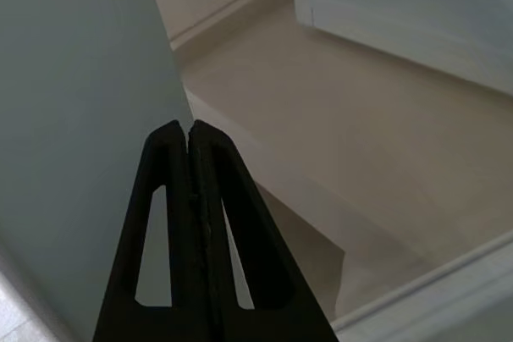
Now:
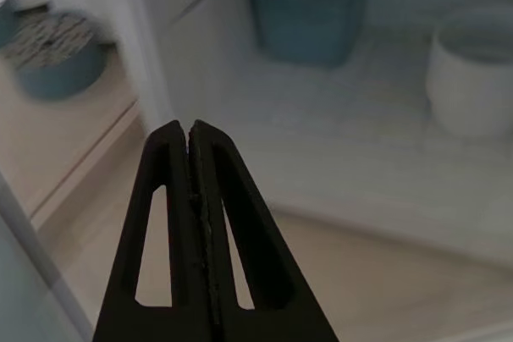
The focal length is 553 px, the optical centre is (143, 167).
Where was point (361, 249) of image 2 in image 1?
[454, 95]
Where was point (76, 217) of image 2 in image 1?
[222, 46]
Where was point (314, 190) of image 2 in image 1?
[423, 32]
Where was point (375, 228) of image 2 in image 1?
[470, 74]
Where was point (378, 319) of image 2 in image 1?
[445, 145]
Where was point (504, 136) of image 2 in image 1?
out of view
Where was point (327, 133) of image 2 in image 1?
out of view
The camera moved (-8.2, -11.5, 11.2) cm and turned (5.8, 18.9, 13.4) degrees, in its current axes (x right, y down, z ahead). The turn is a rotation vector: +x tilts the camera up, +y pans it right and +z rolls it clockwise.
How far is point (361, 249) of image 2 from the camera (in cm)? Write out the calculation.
Same point in image 1: (454, 95)
Lens distortion: small
With the camera's turn undone = (454, 95) rotated by (-5.8, -18.9, -13.4) degrees = (229, 114)
Shift in y = 114 - 249 = -135 px
Pixels from centre = 114 - 167 = -53 px
Depth = (focal length · move down - pixels from centre · move ahead) / shift = (553 · (-11.5) - (-53) · 11.2) / (-135) = (-6359.5 - (-593.6)) / (-135) = -5765.9 / (-135) = 42.7 cm
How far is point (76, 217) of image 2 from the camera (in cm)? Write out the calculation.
Same point in image 1: (222, 46)
Lens distortion: small
With the camera's turn undone = (222, 46) rotated by (-5.8, -18.9, -13.4) degrees = (16, 109)
Shift in y = 109 - 217 = -108 px
Pixels from centre = 109 - 167 = -58 px
Depth = (focal length · move down - pixels from centre · move ahead) / shift = (553 · (-11.5) - (-58) · 11.2) / (-108) = (-6359.5 - (-649.6)) / (-108) = -5709.9 / (-108) = 52.9 cm
